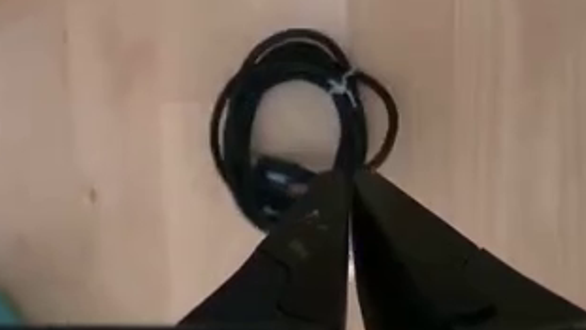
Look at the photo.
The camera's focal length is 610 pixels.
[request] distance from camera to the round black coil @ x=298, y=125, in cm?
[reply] About 29.4 centimetres from the camera.
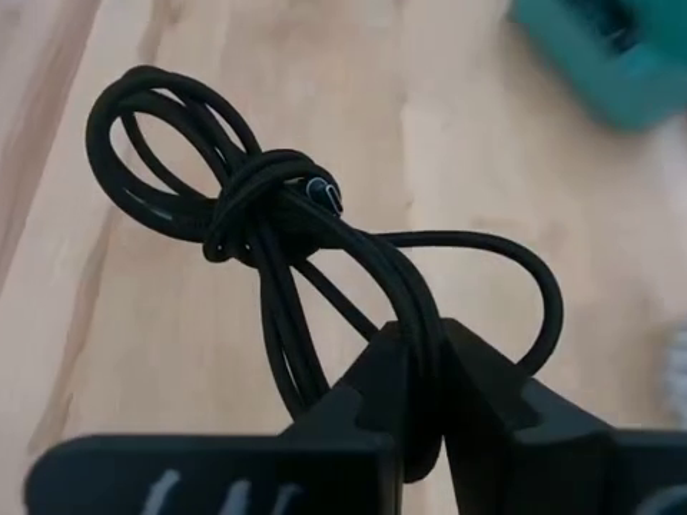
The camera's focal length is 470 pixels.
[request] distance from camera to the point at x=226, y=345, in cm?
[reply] About 25.6 centimetres from the camera.
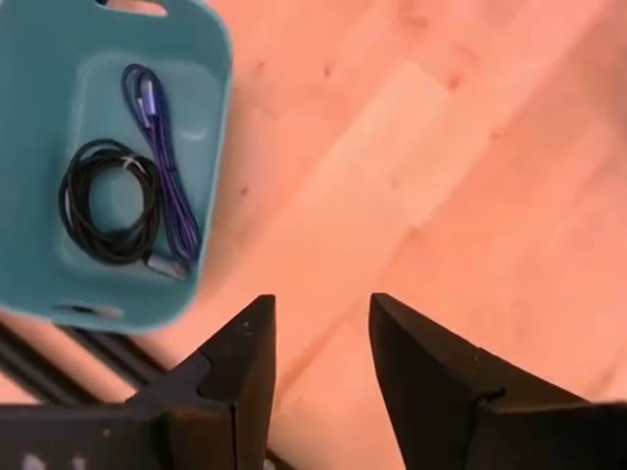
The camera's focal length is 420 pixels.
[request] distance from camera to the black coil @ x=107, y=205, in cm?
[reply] About 32.8 centimetres from the camera.
